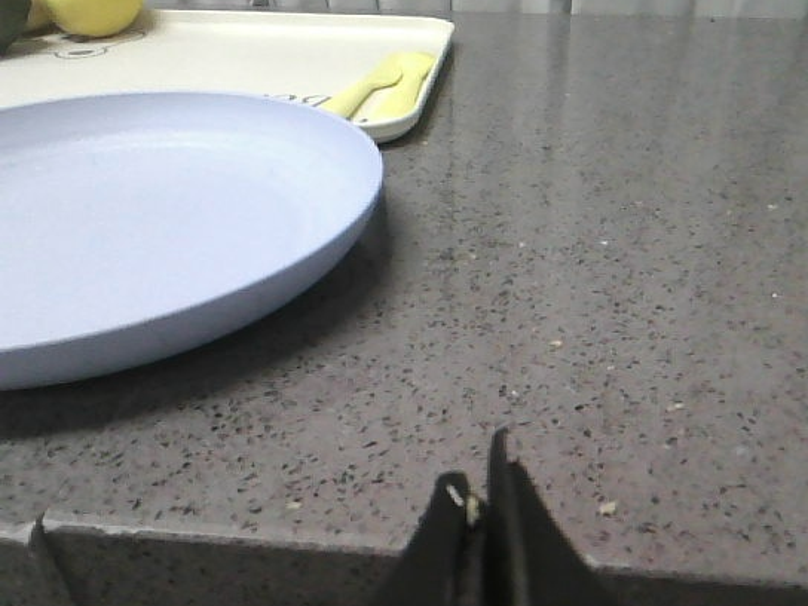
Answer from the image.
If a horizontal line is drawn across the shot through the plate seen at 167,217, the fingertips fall below it.
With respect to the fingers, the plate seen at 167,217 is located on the left.
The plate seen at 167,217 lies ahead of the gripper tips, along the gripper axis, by 21.4 centimetres.
